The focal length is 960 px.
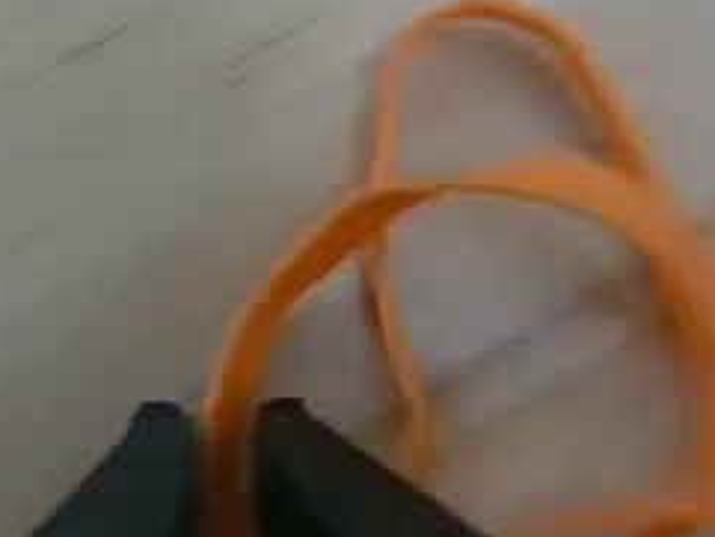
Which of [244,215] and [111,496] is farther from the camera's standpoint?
[244,215]

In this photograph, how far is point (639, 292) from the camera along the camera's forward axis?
0.373 ft

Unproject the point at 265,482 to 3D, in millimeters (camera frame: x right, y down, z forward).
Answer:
(-9, 21, 94)

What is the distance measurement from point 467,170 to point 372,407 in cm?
2.8

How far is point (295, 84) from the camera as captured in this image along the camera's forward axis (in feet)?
0.36

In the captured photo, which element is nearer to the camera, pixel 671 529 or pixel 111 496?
pixel 111 496

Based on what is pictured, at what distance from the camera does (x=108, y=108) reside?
0.10 metres

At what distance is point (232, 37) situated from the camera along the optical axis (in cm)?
10.8

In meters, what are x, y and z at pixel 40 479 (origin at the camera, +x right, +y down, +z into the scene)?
(-0.036, 0.024, 0.104)

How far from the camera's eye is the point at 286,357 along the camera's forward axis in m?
0.11

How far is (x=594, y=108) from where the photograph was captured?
0.11 m

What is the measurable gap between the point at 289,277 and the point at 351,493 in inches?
1.24

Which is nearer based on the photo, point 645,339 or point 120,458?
point 120,458

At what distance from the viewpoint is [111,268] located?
4.14 inches

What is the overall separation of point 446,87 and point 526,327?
2.8 cm

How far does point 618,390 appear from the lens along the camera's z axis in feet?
0.37

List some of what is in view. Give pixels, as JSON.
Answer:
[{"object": "orange rubber band", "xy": [574, 327]}]

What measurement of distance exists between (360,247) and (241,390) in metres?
0.02
